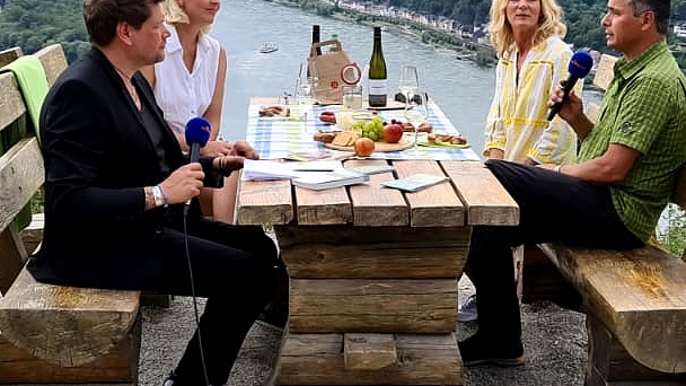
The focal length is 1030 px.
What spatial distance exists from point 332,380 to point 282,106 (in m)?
2.12

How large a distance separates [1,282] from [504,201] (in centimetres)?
171

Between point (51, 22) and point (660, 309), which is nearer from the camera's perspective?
point (660, 309)

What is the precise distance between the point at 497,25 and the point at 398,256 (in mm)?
1924

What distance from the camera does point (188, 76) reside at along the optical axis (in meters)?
4.85

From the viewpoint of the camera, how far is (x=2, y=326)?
3.02m

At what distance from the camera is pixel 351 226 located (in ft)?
10.7

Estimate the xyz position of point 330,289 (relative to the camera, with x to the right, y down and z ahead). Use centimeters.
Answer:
(-4, 31, 335)

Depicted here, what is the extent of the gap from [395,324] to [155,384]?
1.07 m

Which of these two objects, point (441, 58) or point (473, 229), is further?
point (441, 58)

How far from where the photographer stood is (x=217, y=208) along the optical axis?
4.73m

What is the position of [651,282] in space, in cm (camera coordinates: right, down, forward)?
(101, 29, 335)

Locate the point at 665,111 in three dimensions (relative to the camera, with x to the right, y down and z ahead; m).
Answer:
(1.13, -0.29, 3.55)

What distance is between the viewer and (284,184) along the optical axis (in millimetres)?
3343

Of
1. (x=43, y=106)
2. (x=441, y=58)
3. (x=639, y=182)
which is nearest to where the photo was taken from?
(x=43, y=106)

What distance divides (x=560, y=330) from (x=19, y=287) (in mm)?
2342

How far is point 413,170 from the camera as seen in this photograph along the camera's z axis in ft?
11.9

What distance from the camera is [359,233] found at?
10.8 ft

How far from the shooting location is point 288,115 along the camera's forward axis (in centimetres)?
493

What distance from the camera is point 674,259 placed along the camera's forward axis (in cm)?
361

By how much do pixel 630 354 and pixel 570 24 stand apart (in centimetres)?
2564

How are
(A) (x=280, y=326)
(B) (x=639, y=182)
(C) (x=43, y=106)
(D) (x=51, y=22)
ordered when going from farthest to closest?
(D) (x=51, y=22) → (A) (x=280, y=326) → (B) (x=639, y=182) → (C) (x=43, y=106)
